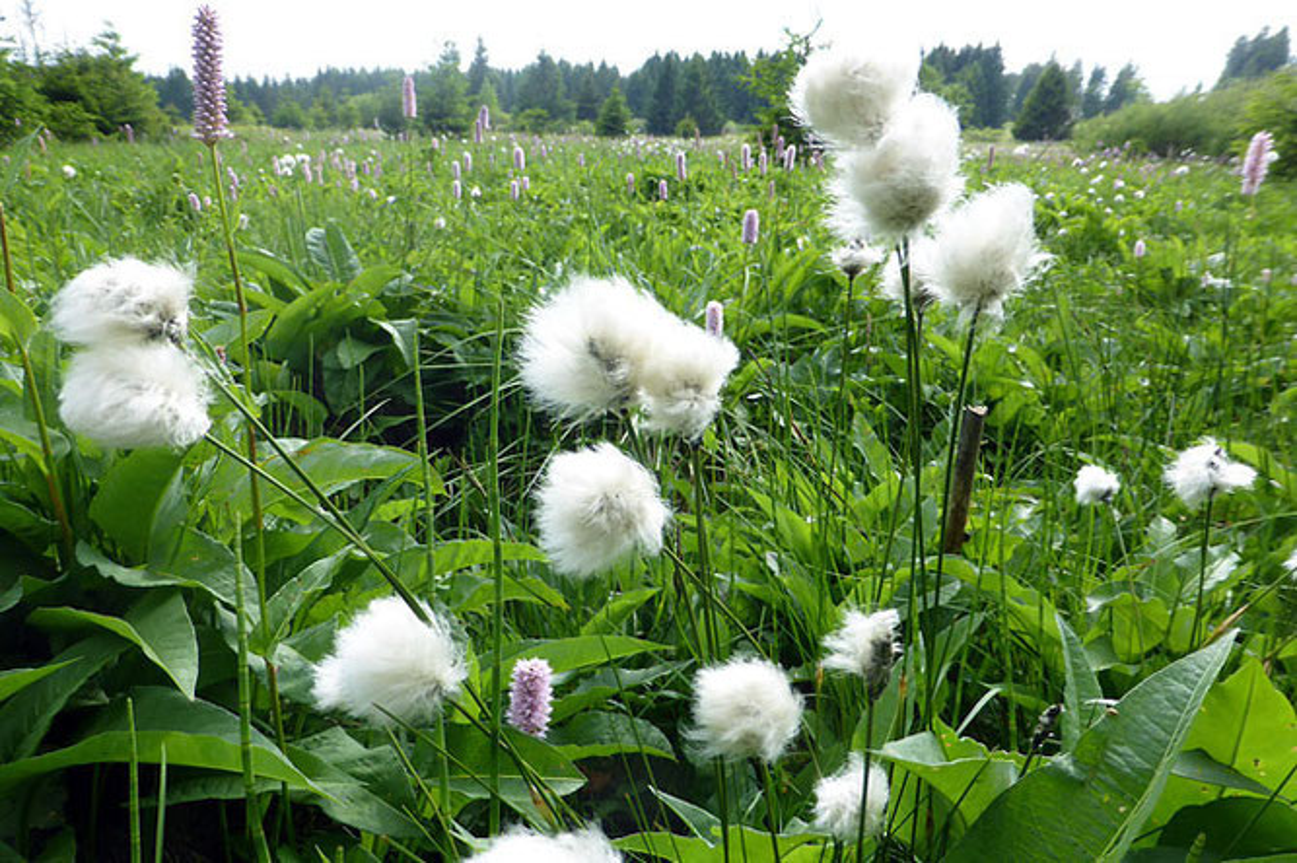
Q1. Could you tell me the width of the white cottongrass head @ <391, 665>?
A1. 0.04 m

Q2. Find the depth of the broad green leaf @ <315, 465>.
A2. 0.50 m

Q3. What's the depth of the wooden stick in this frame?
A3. 0.47 m

